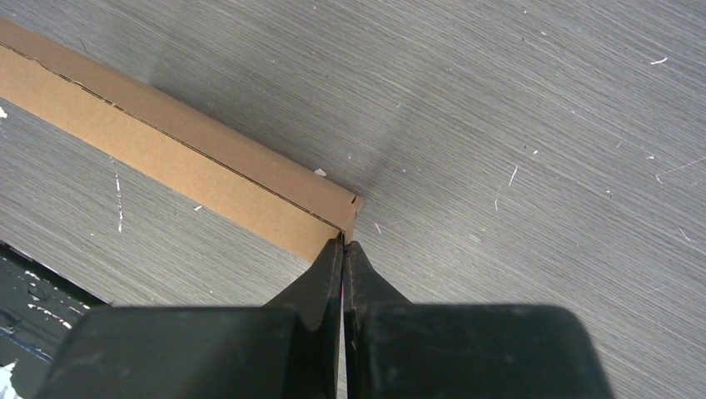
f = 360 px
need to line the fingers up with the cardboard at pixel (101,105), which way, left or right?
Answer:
left
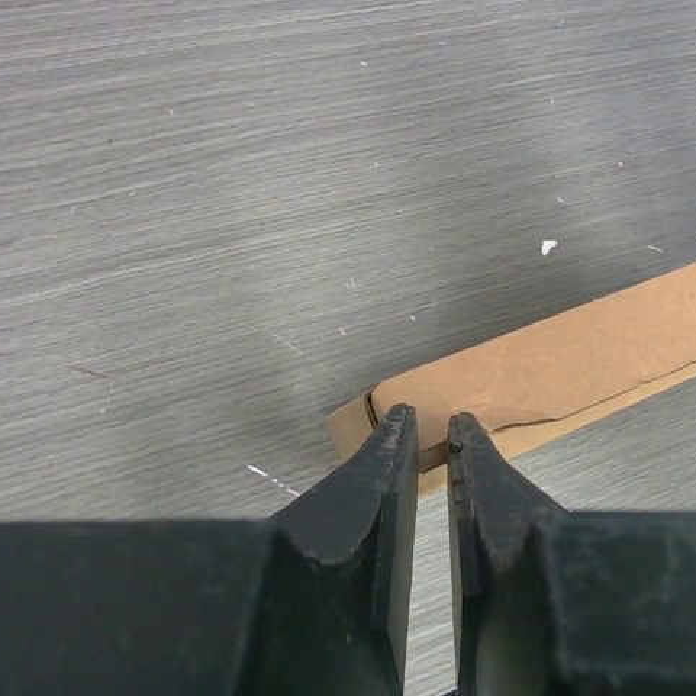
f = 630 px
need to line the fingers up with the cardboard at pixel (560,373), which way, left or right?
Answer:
right
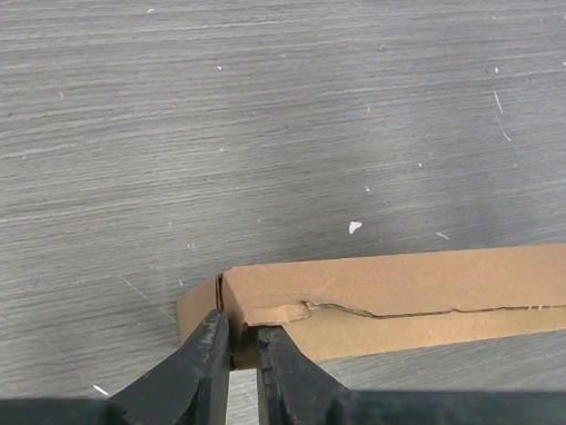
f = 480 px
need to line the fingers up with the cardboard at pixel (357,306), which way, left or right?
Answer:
right
